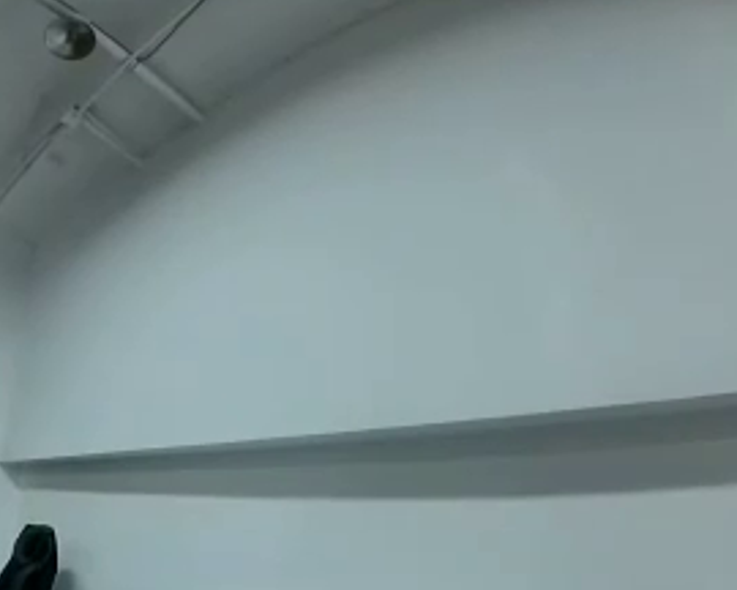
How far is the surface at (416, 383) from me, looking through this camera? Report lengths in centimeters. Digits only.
85.5
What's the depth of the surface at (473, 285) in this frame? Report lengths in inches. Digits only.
35.9
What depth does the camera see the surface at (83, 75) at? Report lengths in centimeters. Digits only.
142.6
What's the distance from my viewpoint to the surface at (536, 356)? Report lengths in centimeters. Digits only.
80.5
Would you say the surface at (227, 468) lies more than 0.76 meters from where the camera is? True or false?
True
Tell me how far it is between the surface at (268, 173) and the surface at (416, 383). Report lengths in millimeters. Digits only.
799
